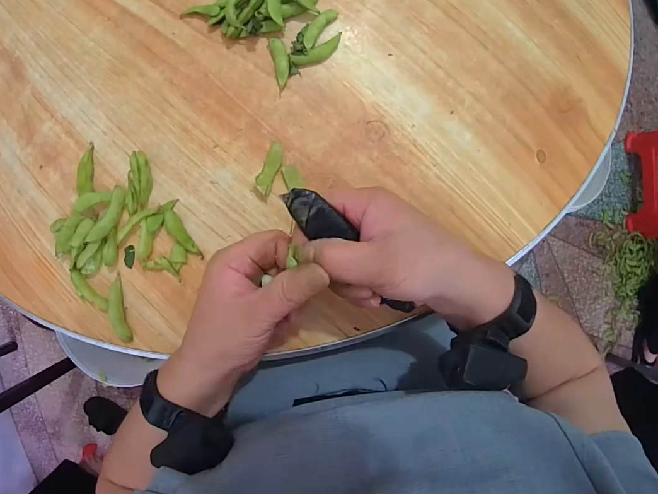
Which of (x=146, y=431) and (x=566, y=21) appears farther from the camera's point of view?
(x=566, y=21)

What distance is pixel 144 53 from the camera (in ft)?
0.930

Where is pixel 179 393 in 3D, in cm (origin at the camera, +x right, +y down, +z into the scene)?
(-10.0, 10.4, 24.0)

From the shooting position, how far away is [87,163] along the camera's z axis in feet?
0.915

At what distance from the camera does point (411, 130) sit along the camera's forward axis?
308mm

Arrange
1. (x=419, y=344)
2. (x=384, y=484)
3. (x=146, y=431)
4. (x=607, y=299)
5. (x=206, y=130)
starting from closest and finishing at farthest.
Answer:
(x=384, y=484), (x=146, y=431), (x=206, y=130), (x=419, y=344), (x=607, y=299)

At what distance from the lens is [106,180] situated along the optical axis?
0.291 meters

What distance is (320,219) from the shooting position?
235mm

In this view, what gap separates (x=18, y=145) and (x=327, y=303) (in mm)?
334

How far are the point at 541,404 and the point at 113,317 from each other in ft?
1.199

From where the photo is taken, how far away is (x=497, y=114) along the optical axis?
0.314 metres

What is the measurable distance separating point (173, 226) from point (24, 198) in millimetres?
168

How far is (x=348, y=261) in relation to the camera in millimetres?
215

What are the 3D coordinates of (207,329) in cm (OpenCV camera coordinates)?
(-7.5, 5.4, 23.3)

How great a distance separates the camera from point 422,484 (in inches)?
7.42

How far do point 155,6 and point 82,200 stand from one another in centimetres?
19.3

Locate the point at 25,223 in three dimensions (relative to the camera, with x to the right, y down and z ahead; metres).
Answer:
(-0.287, -0.014, 0.285)

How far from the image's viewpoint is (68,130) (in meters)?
0.283

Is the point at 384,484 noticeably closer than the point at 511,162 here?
Yes

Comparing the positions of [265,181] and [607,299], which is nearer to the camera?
[265,181]

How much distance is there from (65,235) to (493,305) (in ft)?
1.112

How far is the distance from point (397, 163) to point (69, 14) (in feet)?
1.179

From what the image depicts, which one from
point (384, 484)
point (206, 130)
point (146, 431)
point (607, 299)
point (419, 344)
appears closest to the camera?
point (384, 484)
